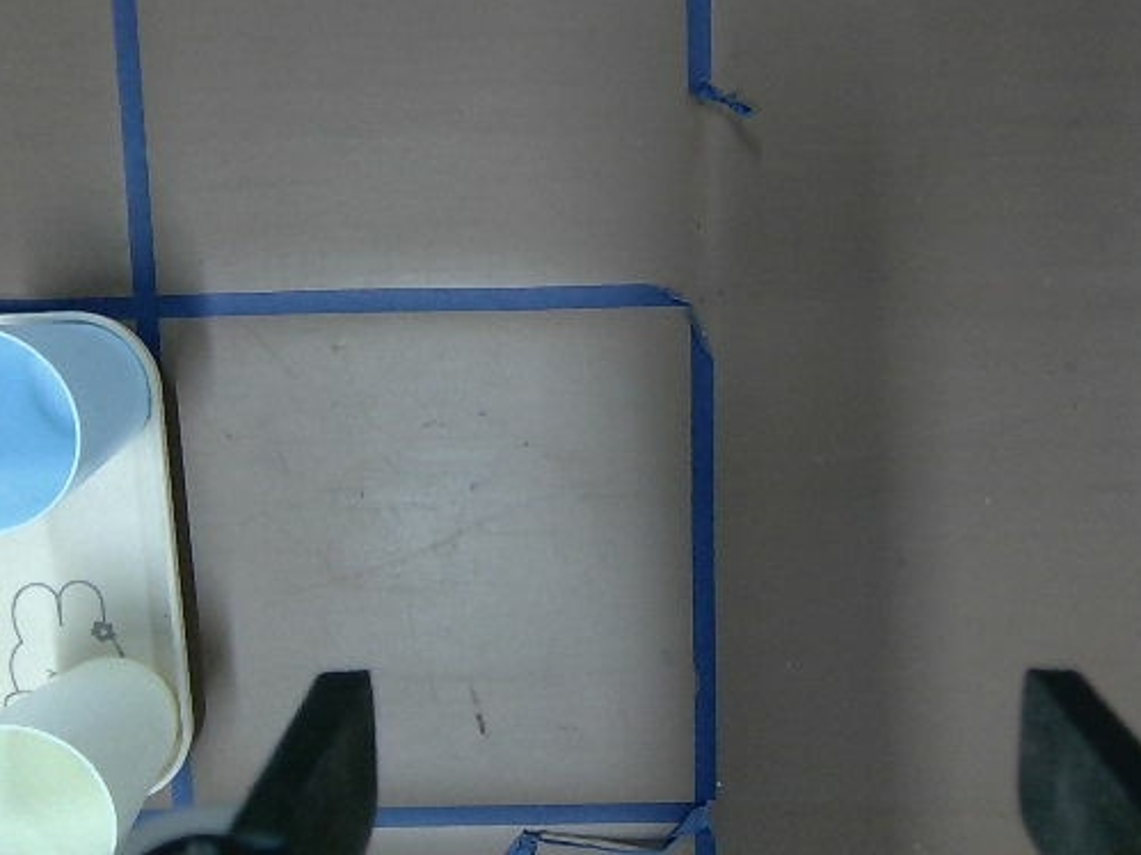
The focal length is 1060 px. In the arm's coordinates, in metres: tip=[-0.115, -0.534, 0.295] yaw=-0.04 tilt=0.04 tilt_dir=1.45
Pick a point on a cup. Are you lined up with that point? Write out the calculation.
Cup: at (8, 414)
Spot straight below the gripper: (657, 388)
Gap right in the picture ≈ -0.274 m
Gap up in the picture ≈ -0.002 m
Picture right, in the arm's axes = (cos(yaw), sin(yaw)) = (cos(-0.04), sin(-0.04)) = (0.999, -0.040)
Picture up, in the arm's axes = (-sin(yaw), cos(yaw)) = (0.040, 0.999)
Move = gap right * picture right + gap up * picture up = -0.274 * (0.999, -0.040) + (-0.002) * (0.040, 0.999) = (-0.274, 0.009) m
Goal = tip + move = (-0.115, -0.534) + (-0.274, 0.009) = (-0.389, -0.525) m
Distance to move = sqrt((-0.274)^2 + 0.009^2) = 0.274 m
Lined up (within 0.02 m)? 0.274 >= 0.02, so no
